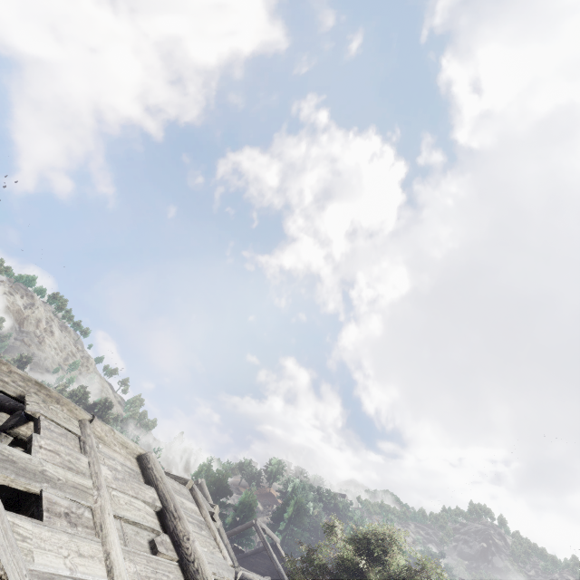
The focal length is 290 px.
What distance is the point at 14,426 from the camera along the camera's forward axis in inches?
287

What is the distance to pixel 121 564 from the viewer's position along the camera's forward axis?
4.21m

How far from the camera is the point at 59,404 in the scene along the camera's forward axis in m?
6.17

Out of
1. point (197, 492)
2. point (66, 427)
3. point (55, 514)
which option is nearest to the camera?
point (55, 514)

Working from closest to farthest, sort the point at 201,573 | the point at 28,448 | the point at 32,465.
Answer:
1. the point at 32,465
2. the point at 28,448
3. the point at 201,573

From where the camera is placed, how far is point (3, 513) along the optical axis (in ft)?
10.5

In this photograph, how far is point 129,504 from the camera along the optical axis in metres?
5.62

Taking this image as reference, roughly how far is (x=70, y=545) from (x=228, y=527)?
116 ft

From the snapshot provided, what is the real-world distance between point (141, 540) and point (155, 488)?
1.70 m

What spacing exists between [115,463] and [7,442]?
3210mm

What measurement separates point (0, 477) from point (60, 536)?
1121 millimetres

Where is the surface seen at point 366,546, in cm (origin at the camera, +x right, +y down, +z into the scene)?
(358, 1200, 1355)

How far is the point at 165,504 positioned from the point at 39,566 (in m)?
3.67

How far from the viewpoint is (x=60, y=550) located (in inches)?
145

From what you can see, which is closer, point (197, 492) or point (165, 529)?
point (165, 529)

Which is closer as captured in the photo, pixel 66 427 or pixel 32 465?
pixel 32 465

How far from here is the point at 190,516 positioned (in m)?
7.77

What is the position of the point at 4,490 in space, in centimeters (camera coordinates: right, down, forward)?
(-861, 605, 873)

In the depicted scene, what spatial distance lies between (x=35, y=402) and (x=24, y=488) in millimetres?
2041

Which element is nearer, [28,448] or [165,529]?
[28,448]

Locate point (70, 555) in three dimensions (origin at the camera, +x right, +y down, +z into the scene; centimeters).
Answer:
(-283, 343, 374)

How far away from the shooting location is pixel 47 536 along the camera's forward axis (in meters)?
3.69

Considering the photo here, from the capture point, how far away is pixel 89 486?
5.07 m
